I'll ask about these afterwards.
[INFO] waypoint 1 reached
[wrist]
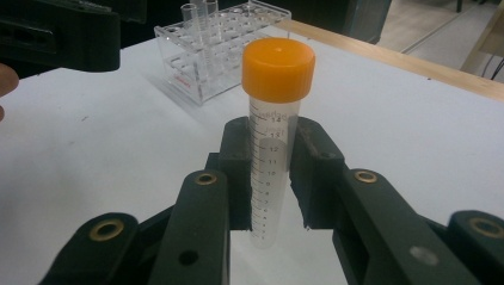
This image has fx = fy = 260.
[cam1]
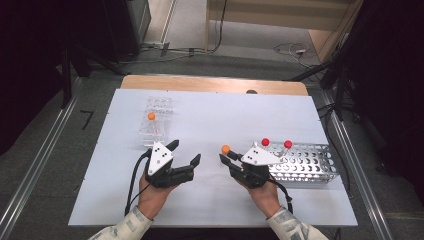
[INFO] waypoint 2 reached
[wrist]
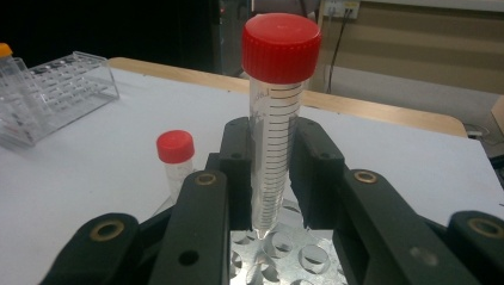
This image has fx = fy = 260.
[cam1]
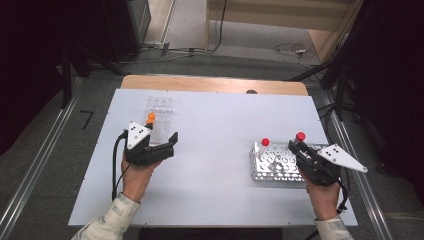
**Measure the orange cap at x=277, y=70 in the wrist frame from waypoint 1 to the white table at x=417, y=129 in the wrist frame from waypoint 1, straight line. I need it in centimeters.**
27.4

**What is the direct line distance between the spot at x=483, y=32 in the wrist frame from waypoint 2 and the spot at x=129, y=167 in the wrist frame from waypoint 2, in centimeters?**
151.2

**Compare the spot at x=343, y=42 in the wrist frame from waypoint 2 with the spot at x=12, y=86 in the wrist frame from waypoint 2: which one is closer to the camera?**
spot at x=12, y=86 in the wrist frame from waypoint 2

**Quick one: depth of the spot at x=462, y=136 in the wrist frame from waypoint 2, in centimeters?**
40.6

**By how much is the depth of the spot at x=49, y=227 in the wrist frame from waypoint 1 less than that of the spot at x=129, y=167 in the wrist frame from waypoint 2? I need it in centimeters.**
12.3

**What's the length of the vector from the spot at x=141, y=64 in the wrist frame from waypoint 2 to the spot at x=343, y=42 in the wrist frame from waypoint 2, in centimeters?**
114.4

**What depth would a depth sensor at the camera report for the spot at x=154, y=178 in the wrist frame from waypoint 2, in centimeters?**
30.9

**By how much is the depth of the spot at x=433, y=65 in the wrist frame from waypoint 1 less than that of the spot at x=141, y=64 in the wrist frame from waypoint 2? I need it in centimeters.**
23.2

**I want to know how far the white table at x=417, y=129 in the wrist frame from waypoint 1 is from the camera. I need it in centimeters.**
27.7

